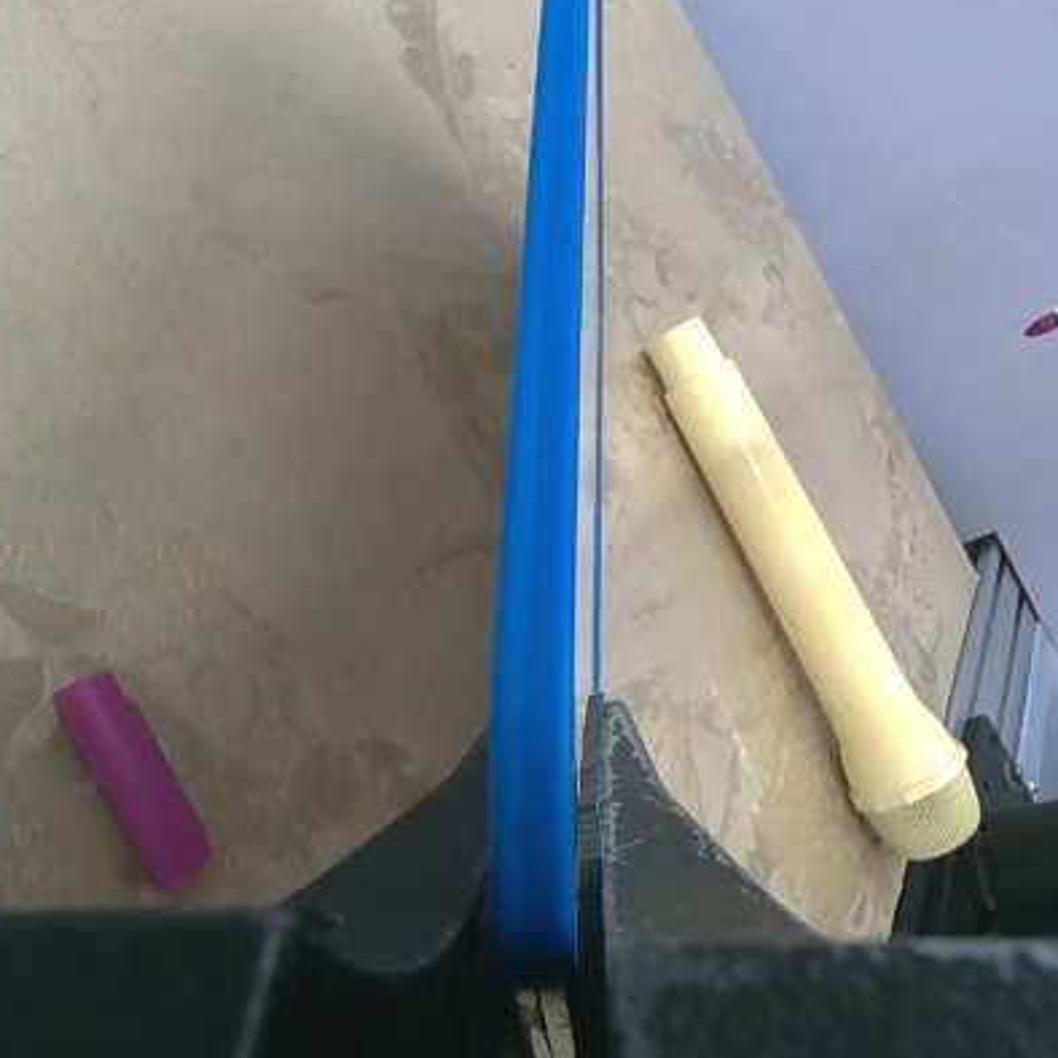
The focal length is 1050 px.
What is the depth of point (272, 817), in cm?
21.7
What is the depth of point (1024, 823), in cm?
46.3
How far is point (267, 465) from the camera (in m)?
0.248
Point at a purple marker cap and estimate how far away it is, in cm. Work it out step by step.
Position in the image: (119, 747)
Edges: (81, 680), (191, 877)
Apparent span = √((191 - 81)² + (877 - 680)²) = 226 px
Physical span ≈ 4.1 cm
Depth = focal length · physical span / apparent span = 1050 · 4.1 / 226 = 19.0 cm
